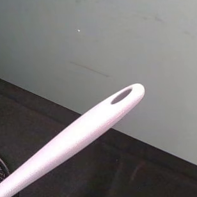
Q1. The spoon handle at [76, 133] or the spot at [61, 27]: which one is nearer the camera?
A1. The spoon handle at [76, 133].

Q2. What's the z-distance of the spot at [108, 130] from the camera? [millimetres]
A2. Approx. 371 mm.

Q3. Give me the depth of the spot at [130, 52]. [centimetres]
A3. Approx. 66.4 cm.

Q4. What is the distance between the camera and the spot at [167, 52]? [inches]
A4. Approx. 24.6 in.

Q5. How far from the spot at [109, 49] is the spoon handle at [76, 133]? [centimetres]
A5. Approx. 59.3 cm.

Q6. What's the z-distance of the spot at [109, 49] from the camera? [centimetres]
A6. Approx. 68.5 cm.

